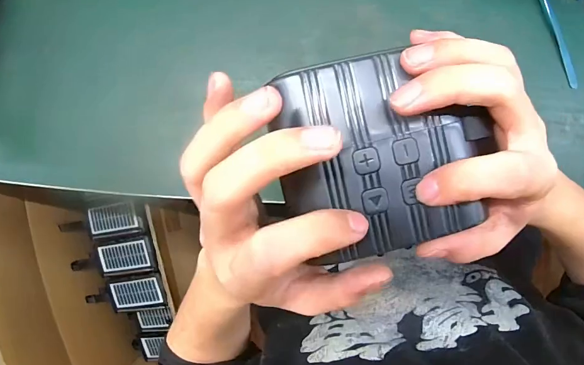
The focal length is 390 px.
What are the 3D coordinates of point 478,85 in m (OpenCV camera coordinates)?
(0.072, -0.036, 0.133)

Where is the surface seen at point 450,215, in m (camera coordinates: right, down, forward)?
(0.067, 0.015, 0.155)

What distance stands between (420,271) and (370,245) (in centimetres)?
25.6

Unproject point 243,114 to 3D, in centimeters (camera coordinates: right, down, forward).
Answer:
(-1.7, -2.3, 13.1)

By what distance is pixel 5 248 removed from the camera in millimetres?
607

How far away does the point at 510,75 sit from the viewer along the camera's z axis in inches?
5.37

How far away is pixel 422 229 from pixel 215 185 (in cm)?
8.7

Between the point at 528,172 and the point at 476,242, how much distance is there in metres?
0.05

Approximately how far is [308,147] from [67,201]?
2.966 feet

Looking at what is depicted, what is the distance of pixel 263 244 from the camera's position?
0.14 m

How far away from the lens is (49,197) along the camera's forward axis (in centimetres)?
78.1

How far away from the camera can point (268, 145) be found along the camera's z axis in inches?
5.09

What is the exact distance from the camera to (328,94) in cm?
15.8

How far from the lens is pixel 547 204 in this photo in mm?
223

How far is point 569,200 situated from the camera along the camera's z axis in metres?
0.23

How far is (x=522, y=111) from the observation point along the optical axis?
0.456 ft
